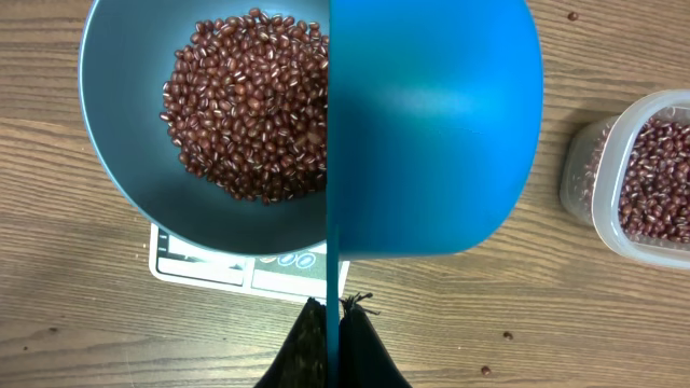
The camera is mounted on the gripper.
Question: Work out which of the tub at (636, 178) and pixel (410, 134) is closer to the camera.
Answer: Pixel (410, 134).

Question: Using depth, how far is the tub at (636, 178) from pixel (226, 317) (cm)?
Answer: 35.8 centimeters.

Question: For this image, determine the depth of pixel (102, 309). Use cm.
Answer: 28.4 centimeters.

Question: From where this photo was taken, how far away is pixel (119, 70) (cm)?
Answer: 18.3 centimeters.

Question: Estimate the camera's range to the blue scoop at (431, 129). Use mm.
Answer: 94 millimeters.

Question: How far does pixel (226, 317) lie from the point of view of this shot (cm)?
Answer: 29.4 centimeters.

